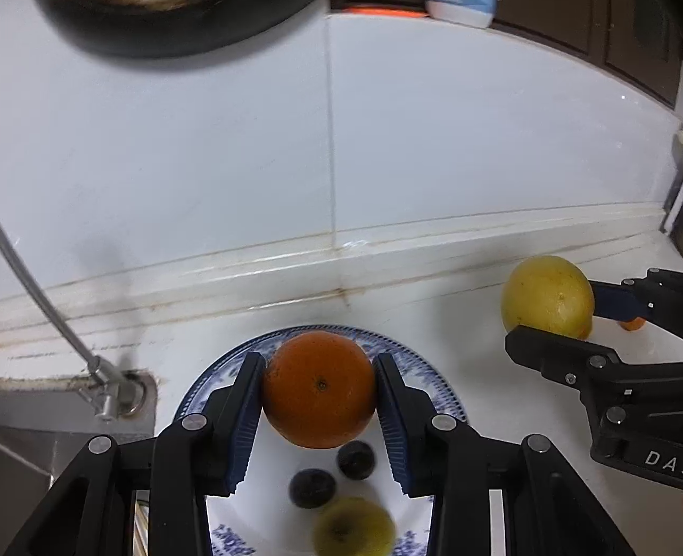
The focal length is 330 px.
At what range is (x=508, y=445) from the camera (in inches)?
2.77

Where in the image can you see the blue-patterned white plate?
[433,384]

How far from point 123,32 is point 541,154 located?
14.49 inches

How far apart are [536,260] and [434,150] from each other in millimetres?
150

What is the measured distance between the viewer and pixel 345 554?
0.409 ft

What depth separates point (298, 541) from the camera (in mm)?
154

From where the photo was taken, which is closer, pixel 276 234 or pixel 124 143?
pixel 124 143

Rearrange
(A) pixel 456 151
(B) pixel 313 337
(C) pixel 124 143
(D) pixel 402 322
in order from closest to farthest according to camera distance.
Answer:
1. (B) pixel 313 337
2. (C) pixel 124 143
3. (A) pixel 456 151
4. (D) pixel 402 322

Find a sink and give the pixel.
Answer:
(3, 449)

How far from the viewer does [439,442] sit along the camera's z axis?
7.0cm

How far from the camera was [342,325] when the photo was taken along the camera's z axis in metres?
0.289

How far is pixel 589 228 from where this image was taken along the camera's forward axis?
358mm

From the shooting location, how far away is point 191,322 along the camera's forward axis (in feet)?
0.945

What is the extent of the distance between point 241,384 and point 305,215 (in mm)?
196

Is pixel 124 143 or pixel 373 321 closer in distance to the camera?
pixel 124 143

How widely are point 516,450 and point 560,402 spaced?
22.1 cm

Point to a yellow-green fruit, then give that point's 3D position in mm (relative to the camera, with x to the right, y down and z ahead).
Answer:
(354, 533), at (10, 132, 132)

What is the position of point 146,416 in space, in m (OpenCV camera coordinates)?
(-0.167, 0.121, 0.228)

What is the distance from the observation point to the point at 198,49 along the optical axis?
150 mm

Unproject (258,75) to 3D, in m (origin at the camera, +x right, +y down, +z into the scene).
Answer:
(-0.052, -0.133, 0.180)

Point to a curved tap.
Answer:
(3, 245)
